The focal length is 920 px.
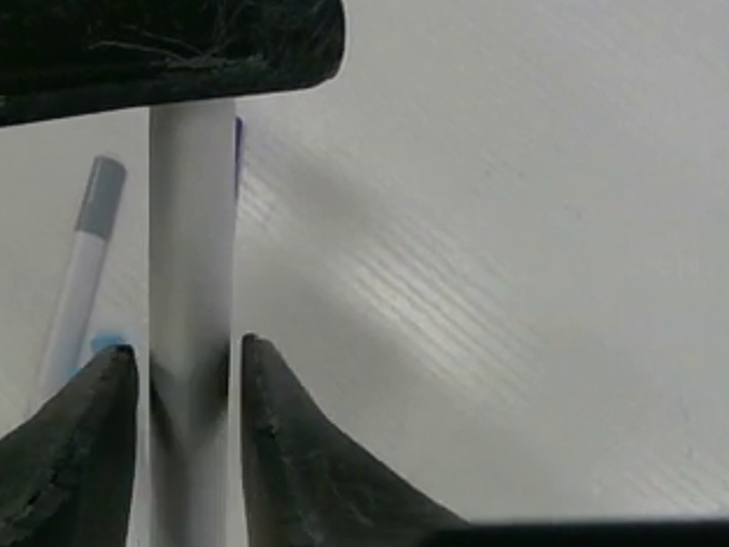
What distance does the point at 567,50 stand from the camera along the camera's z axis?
0.333 meters

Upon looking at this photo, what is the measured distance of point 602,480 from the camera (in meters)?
0.304

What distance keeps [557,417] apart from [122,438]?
201 millimetres

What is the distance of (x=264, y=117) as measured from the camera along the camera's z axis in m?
0.338

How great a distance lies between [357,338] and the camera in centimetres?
31.9

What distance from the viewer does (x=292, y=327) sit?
12.68 inches

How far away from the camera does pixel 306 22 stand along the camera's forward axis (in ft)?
0.387

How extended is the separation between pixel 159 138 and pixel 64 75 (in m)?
0.029

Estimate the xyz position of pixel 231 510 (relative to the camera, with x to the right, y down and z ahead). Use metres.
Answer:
(-0.045, 0.080, 0.310)

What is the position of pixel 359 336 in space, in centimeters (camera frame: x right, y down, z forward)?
(-0.2, 2.1, 31.9)

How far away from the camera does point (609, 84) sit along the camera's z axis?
0.329m

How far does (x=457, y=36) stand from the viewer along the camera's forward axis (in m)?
0.338

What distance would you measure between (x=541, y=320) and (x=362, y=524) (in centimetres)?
24.4

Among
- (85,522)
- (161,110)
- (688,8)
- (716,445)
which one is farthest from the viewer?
(688,8)

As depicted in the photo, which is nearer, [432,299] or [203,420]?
[203,420]

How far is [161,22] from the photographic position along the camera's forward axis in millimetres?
110

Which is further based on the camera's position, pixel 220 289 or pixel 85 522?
pixel 220 289

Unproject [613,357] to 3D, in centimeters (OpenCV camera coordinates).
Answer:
(7.8, 2.7, 31.1)

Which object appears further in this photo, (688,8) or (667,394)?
(688,8)

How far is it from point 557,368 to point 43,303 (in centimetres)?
18.3

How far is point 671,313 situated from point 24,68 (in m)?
0.253

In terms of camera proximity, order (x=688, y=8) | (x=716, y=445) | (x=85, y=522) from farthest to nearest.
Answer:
(x=688, y=8) → (x=716, y=445) → (x=85, y=522)

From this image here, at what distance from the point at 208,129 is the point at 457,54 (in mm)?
219
